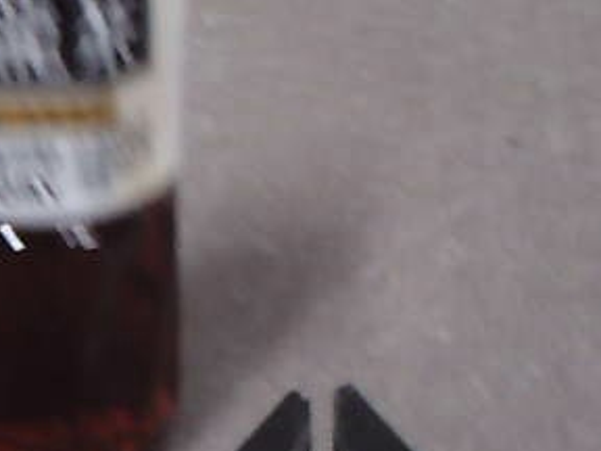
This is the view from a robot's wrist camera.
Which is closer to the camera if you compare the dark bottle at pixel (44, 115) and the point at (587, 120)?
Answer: dark bottle at pixel (44, 115)
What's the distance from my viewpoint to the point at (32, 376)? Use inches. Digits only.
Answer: 9
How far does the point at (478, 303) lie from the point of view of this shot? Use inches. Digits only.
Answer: 14
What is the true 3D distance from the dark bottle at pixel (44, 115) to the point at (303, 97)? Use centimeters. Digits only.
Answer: 29
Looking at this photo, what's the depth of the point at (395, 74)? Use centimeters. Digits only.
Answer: 50
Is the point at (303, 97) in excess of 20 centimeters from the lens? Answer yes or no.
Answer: yes
